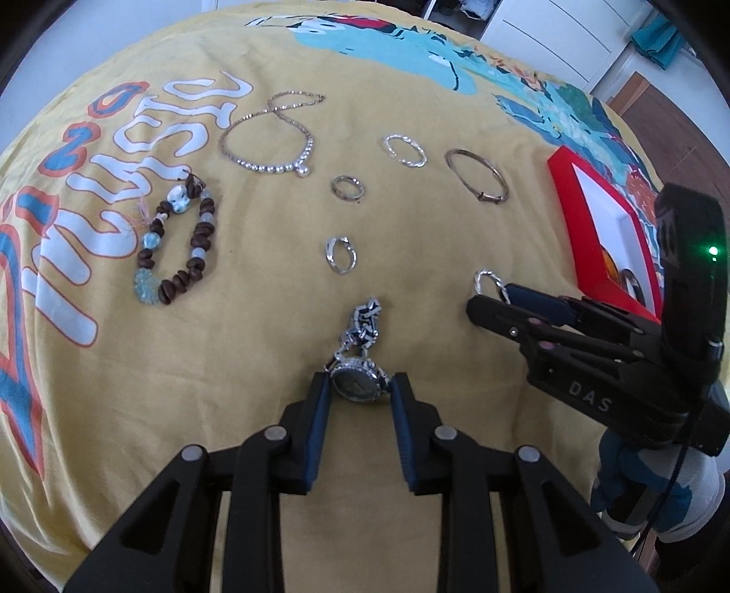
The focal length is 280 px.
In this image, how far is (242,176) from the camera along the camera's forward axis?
155mm

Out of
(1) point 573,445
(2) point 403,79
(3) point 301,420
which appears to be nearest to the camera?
(3) point 301,420

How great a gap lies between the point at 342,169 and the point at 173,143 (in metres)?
0.137

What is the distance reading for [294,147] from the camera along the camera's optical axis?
177mm

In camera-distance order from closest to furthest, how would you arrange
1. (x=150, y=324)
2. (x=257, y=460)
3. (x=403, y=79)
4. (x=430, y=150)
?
1. (x=257, y=460)
2. (x=150, y=324)
3. (x=430, y=150)
4. (x=403, y=79)

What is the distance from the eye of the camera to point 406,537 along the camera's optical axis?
10.1 centimetres

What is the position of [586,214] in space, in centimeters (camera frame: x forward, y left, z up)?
(20.8, -23.3, 9.7)

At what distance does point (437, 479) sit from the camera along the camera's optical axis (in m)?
0.062

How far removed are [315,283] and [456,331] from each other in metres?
0.082

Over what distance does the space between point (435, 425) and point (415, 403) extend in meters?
0.013

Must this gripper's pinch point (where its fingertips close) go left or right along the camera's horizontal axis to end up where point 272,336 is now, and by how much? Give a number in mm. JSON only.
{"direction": "left", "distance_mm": 41}

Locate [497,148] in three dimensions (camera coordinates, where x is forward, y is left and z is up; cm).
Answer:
(25.4, -15.5, 18.0)

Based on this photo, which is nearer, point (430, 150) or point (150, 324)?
point (150, 324)

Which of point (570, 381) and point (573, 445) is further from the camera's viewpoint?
point (573, 445)

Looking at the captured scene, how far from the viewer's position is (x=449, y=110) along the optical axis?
0.847 ft

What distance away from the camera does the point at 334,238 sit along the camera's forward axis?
15.4 cm

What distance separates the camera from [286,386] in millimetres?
118

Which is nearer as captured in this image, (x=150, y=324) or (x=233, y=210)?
(x=150, y=324)

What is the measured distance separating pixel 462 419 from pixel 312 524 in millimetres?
92

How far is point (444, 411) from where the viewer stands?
0.436 feet

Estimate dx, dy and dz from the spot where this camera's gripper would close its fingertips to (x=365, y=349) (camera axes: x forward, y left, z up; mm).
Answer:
(2, -2, 15)

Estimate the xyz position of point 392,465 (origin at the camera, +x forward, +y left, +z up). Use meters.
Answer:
(0.116, -0.015, -0.074)

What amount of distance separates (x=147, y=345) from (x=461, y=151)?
29.2cm

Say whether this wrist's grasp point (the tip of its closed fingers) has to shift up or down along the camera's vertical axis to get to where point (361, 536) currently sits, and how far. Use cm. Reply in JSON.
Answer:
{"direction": "down", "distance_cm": 7.1}

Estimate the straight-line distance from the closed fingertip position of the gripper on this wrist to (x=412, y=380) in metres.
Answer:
0.026

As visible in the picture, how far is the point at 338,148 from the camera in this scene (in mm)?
187

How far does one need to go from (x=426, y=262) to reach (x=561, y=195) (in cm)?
23.7
